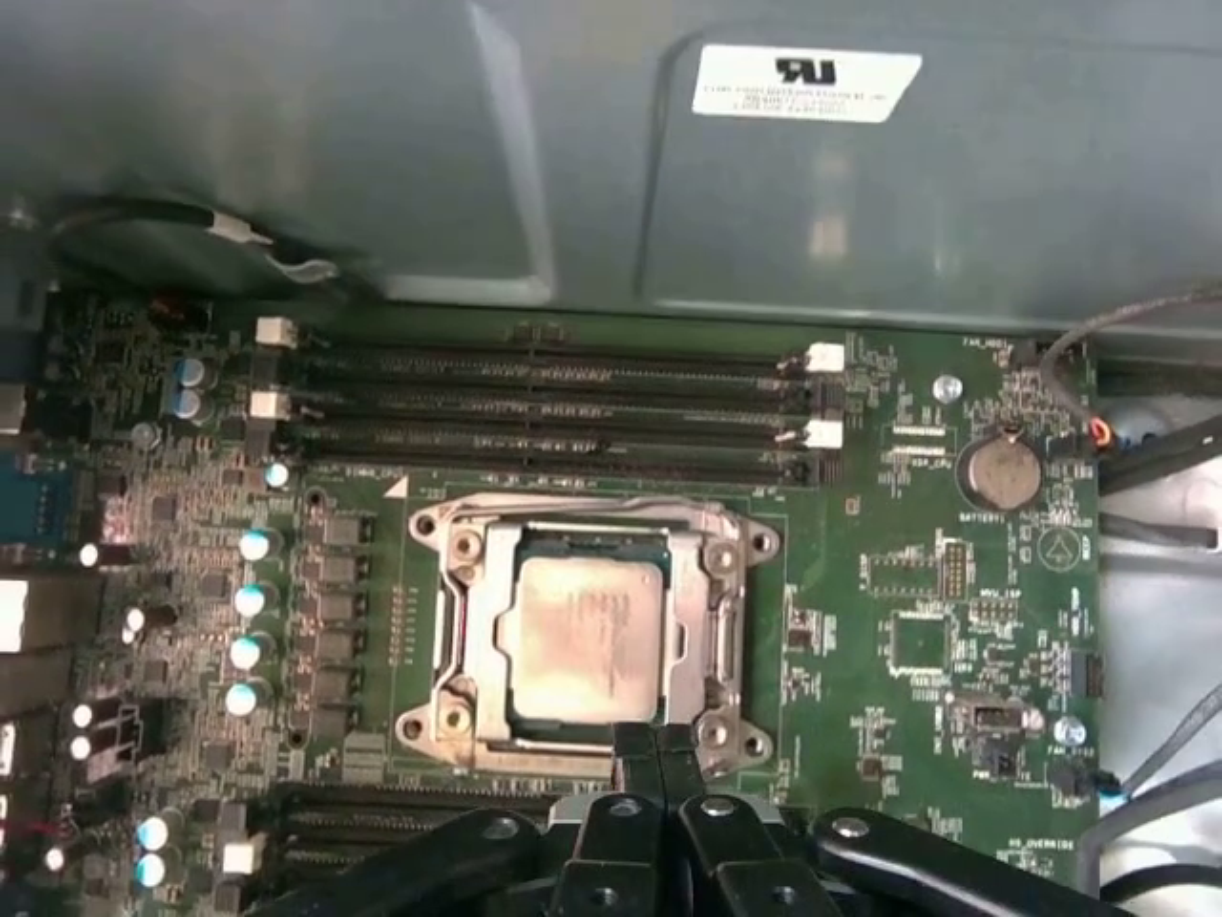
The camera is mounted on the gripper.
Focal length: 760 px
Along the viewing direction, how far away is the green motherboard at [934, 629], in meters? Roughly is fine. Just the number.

0.21

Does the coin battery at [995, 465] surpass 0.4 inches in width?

Yes

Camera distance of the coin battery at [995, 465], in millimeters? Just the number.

208

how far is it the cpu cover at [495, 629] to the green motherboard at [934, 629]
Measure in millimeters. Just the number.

122

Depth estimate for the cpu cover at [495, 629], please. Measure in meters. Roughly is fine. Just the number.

0.20

